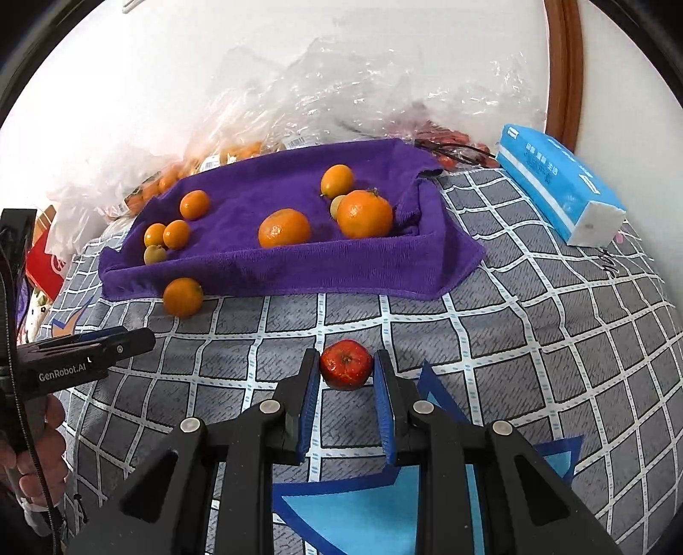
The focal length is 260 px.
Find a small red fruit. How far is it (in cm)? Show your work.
Pixel: (346, 364)
Opposite edges: (330, 387), (360, 344)
Apparent size = √((360 - 330)² + (387 - 344)²) = 52 px
Real size ≈ 2.3 cm
Distance from the camera = focal length × real size / apparent size = 260 × 2.3 / 52 = 11.5 cm
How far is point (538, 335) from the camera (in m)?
0.128
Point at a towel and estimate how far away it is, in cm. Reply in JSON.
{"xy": [298, 273], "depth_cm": 17.5}
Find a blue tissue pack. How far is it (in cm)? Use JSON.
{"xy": [559, 188], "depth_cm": 16.8}
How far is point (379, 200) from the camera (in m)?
0.187
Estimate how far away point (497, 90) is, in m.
0.256
